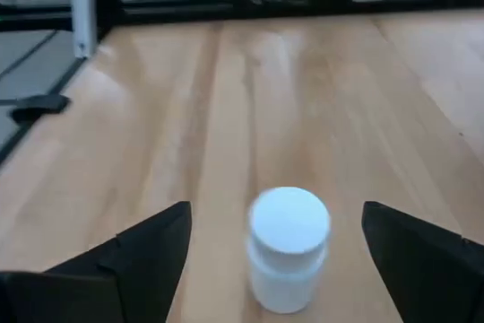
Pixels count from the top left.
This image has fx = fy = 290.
in-plane offset from the gripper axis to the bottle near [287, 246] (centimetres) = right 0.6; down 1.8
depth reading for the bottle near [287, 246] (centimetres) = 11.8
